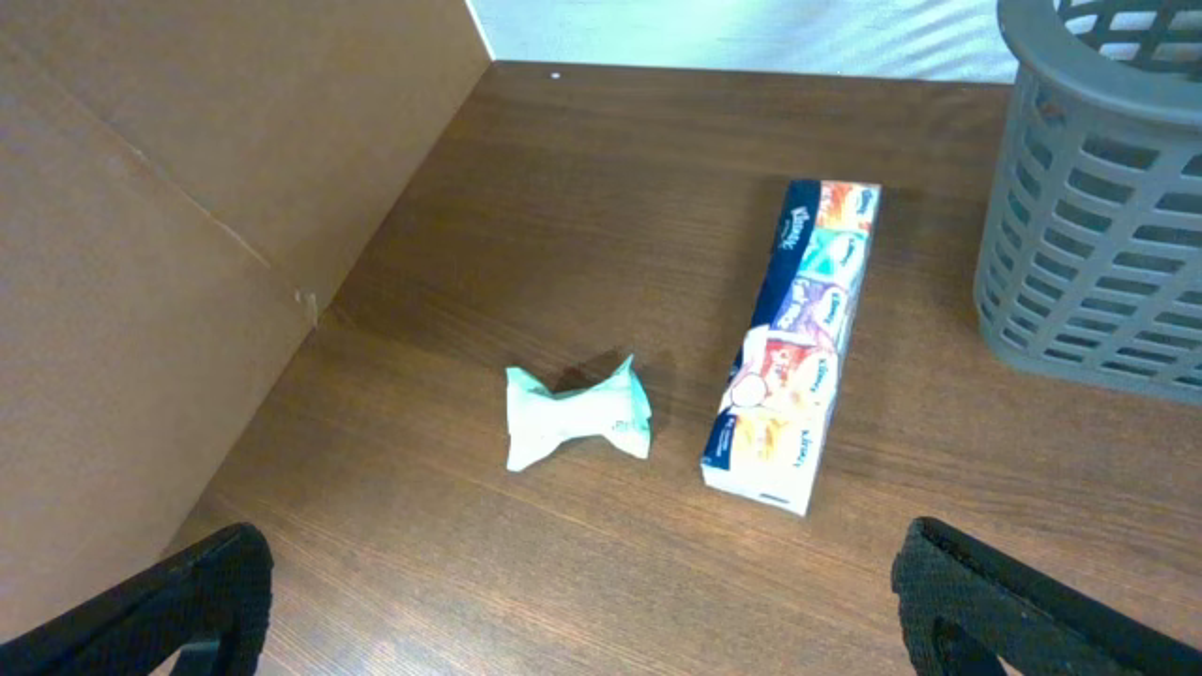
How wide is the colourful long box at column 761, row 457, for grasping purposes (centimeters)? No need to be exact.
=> 7cm.
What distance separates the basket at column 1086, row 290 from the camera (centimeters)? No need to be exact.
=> 32cm.
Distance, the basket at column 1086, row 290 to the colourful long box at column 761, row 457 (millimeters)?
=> 203mm.
